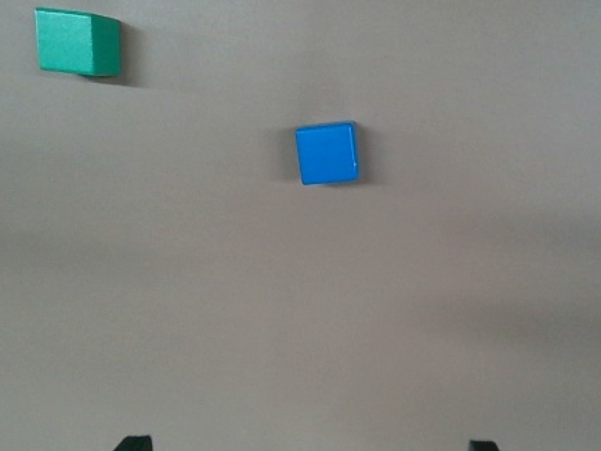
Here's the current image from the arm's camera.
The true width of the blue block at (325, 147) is 0.049m.
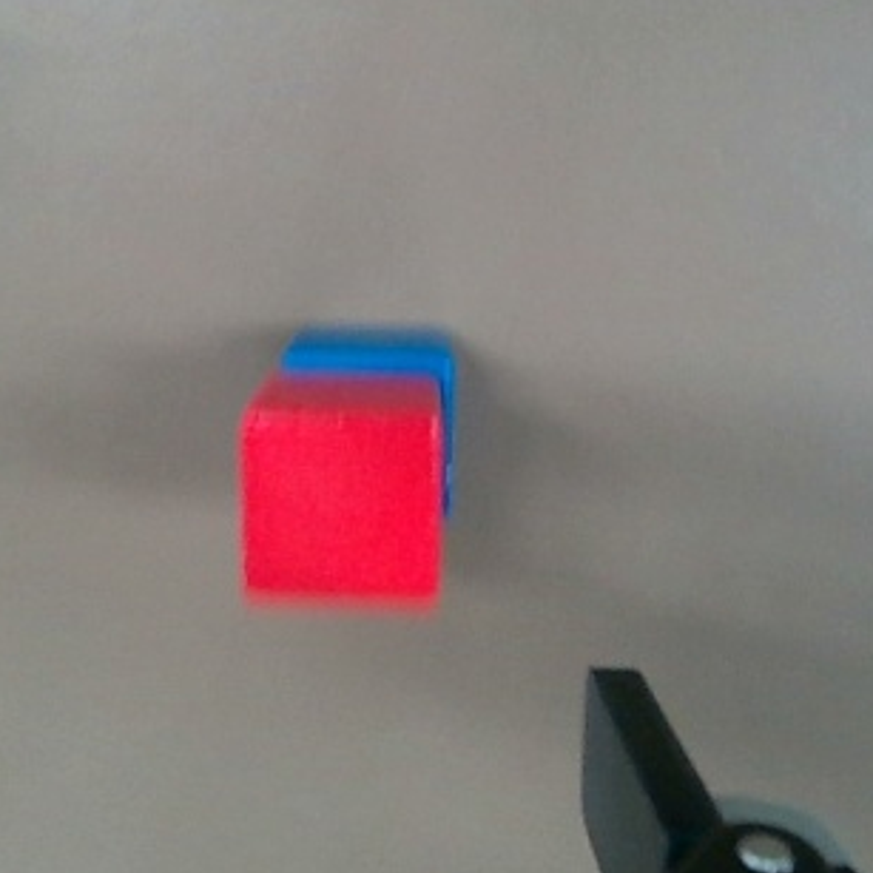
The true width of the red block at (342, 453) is 0.047m.
